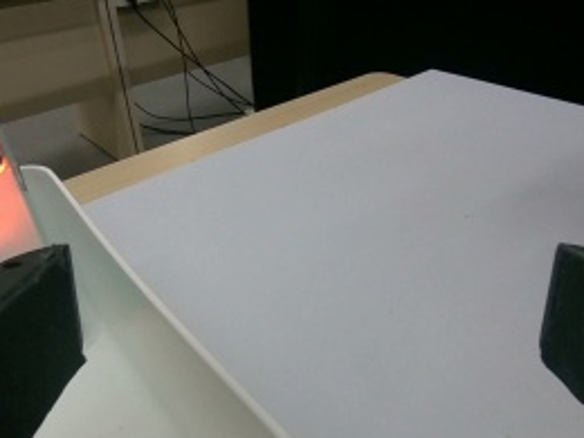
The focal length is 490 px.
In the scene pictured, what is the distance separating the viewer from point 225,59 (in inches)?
75.04

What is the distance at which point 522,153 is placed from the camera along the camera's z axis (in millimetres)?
479

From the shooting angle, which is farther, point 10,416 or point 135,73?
point 135,73

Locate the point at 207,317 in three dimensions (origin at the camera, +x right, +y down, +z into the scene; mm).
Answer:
(-53, 62, 304)

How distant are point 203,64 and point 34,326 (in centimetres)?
189.9

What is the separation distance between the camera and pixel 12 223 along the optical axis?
27.6cm

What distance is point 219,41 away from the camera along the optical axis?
1.85m

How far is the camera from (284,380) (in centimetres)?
26.3

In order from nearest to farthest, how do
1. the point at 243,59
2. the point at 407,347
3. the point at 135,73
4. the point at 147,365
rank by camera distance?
the point at 147,365 → the point at 407,347 → the point at 135,73 → the point at 243,59

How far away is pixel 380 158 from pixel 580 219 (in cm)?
17.8

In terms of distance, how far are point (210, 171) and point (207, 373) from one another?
1.066 feet

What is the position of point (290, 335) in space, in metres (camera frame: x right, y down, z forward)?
(-0.001, 0.070, 0.291)

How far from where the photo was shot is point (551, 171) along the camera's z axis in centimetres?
44.7

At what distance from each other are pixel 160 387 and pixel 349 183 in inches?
10.70

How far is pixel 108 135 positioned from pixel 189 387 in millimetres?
1899

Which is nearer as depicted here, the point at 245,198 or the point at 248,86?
the point at 245,198

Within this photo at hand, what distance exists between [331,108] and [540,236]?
1.110 ft

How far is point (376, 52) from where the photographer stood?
1.38 metres

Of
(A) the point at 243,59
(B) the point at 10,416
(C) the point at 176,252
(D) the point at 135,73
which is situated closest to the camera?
(B) the point at 10,416

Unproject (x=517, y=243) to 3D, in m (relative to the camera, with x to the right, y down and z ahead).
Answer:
(0.167, 0.018, 0.368)

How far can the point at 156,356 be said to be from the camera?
0.688 feet

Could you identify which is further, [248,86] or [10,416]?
[248,86]

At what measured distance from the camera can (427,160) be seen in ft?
1.56
